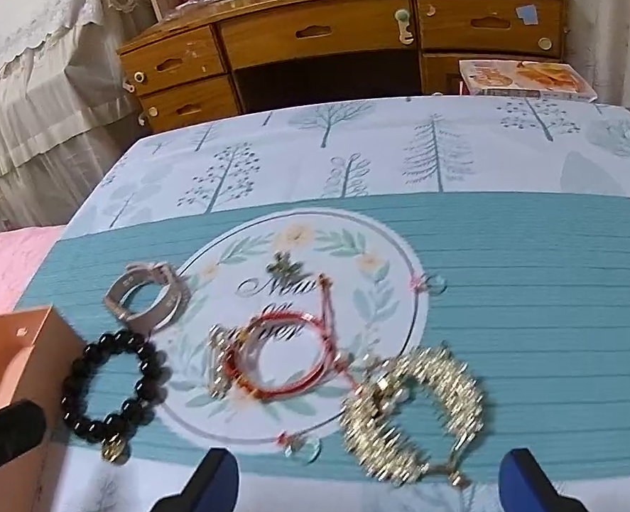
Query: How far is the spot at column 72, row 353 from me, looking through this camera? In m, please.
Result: Its depth is about 0.296 meters.
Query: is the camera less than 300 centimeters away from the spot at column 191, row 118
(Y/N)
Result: Y
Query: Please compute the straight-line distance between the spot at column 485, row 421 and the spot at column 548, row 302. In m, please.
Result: Roughly 0.091 meters in a straight line.
